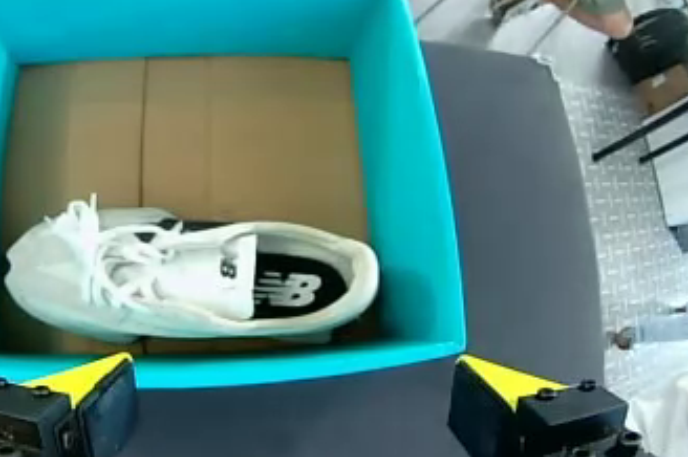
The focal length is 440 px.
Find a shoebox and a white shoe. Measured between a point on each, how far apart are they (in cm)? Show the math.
Shoebox: pixel (227, 91), depth ≈ 42.0 cm
White shoe: pixel (114, 273), depth ≈ 28.0 cm
Offset in the image plane ≈ 16.7 cm
Depth offset = 42.0 - 28.0 = 14.0 cm
Total distance = √(offset in the image plane² + depth offset²) = √(16.7² + 14.0²) = 21.8 cm
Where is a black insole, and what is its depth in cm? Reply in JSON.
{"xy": [296, 286], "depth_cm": 34.1}
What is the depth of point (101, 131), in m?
0.387
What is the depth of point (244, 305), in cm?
26.8
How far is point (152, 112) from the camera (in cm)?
40.1
